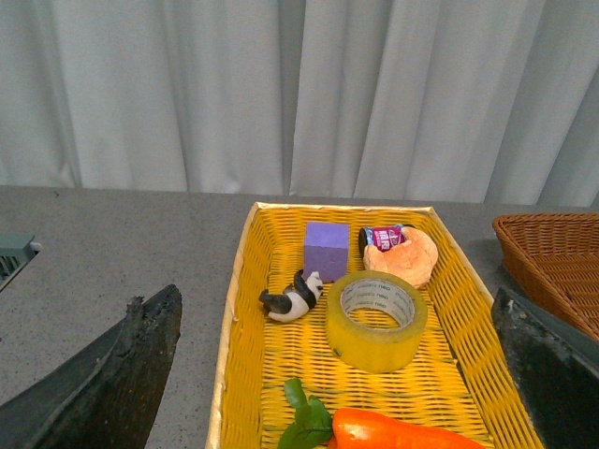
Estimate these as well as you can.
What is the depth value of the point at [278, 301] (cm)? Roughly is fine.

About 42 centimeters.

Along the viewing direction, how far away is the point at [505, 340] (cm)? Roughly is fine.

About 9 centimeters.

What's the straight distance from the point at [479, 44] over to the point at [478, 273] (cm)? Roughly is fine.

About 36 centimeters.

Could you tell me how far apart the point at [505, 340] and the point at [225, 119] really are (cm)? Roughly is fine.

About 62 centimeters.

the depth at the point at [80, 428] (cm)? Roughly is fine.

About 6 centimeters.

Is the point at [478, 273] farther from the camera than the point at [225, 119], or is it the other way around?

The point at [225, 119].

